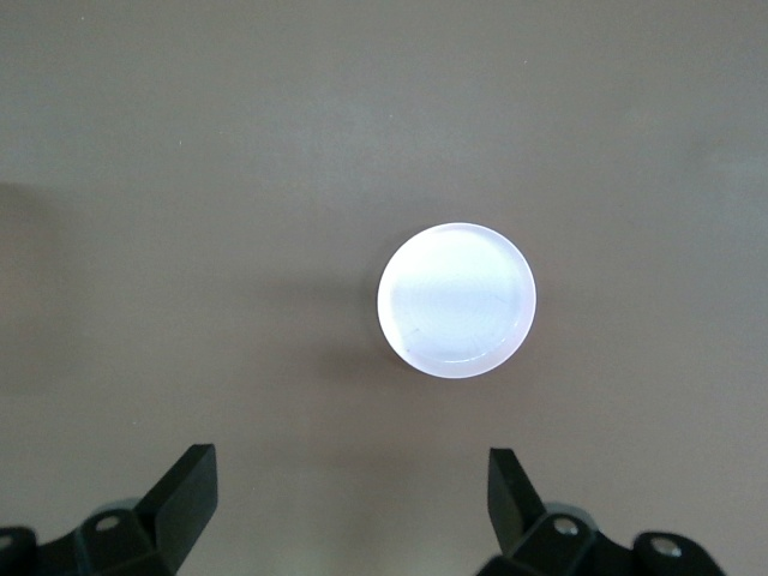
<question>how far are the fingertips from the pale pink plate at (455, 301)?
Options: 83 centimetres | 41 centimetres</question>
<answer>41 centimetres</answer>
